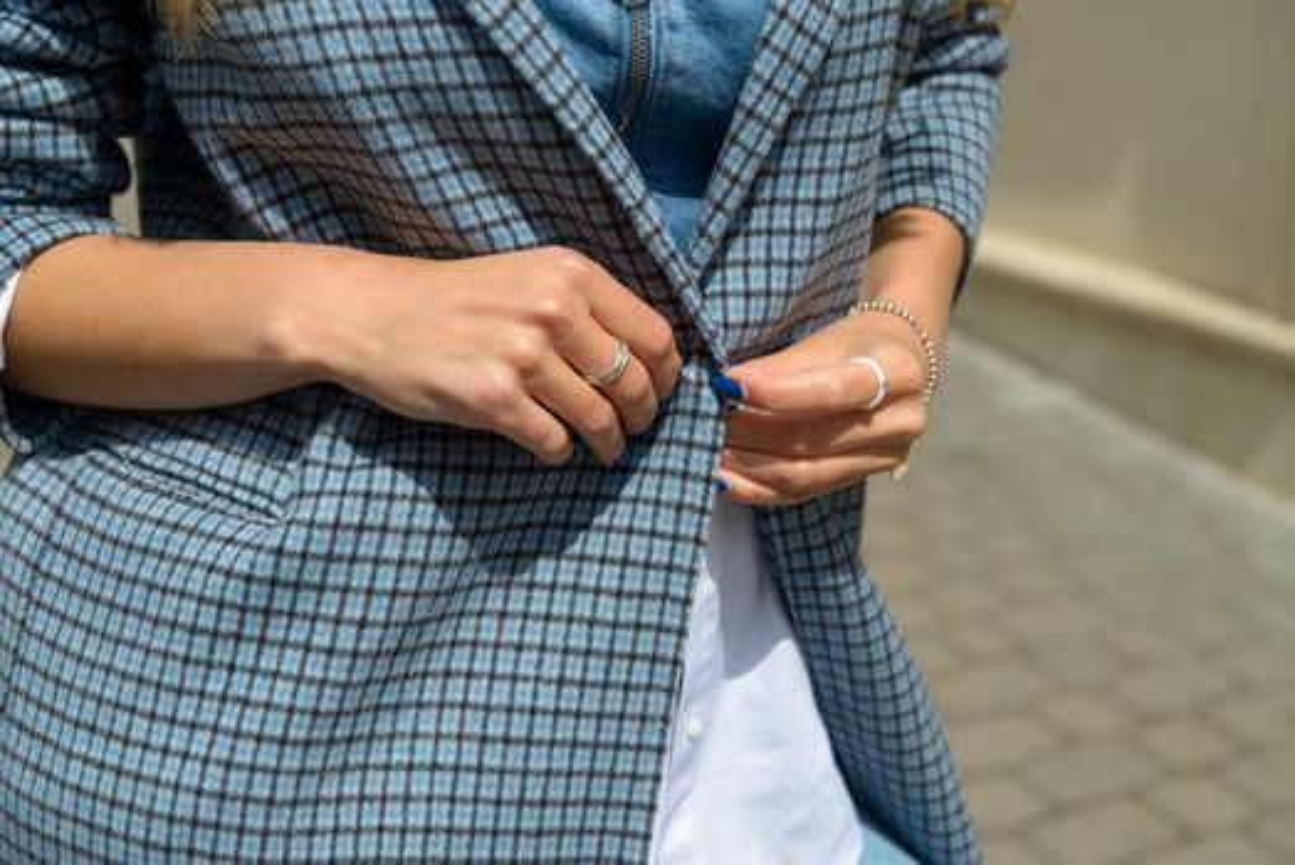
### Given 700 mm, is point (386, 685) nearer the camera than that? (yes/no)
no

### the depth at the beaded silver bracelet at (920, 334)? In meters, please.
around 1.114 m

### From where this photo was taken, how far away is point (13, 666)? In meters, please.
around 1.004 m

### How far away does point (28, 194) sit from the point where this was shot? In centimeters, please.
around 101.0 cm

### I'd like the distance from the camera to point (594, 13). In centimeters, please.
around 97.5 cm

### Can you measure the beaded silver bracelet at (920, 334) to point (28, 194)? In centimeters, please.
around 35.9 cm

